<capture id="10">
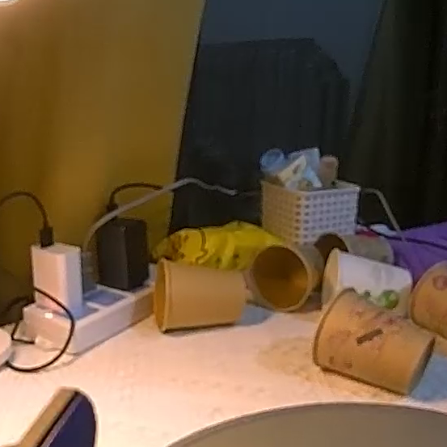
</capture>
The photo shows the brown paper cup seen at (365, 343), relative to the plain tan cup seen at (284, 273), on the right.
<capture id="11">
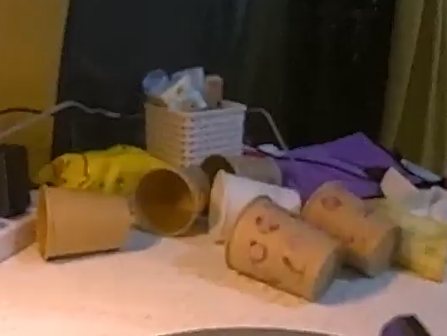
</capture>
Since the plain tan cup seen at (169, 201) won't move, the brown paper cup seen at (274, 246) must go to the left in the image to meet it.
